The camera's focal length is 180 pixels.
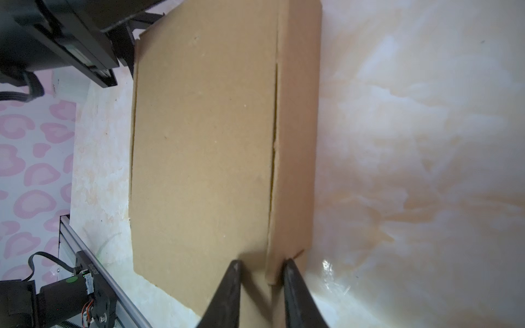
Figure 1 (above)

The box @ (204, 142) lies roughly 74 mm from the fingertips.
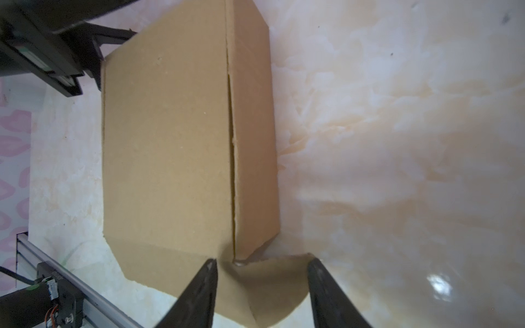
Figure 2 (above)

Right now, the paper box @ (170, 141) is 94 mm from the gripper tips.
